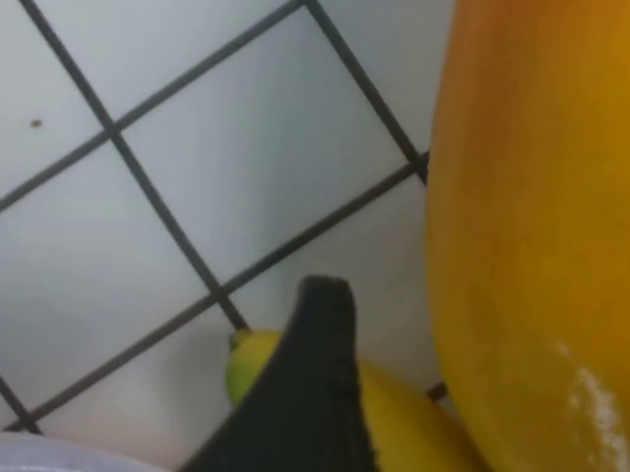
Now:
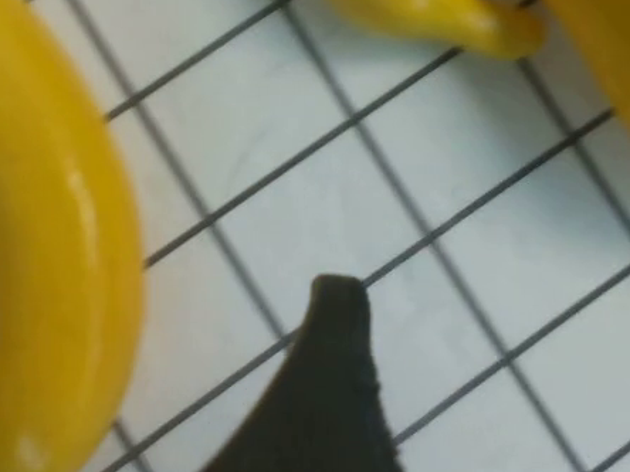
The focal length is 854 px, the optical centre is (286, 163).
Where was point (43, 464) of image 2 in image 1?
out of view
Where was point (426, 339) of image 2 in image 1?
out of view
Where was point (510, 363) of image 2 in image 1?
out of view
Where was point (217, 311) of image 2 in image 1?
out of view
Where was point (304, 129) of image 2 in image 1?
out of view
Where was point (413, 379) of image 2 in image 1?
out of view
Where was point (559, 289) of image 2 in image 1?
out of view
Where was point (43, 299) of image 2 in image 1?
out of view
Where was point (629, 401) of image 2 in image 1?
out of view
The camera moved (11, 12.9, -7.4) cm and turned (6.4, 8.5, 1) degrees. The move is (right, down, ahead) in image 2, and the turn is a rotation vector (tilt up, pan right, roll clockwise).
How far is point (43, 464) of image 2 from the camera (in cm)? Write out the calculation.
In image 1: out of view, so can't triangulate
Estimated depth: about 21.0 cm
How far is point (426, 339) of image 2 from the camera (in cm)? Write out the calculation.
In image 1: out of view, so can't triangulate
Estimated depth: about 23.7 cm
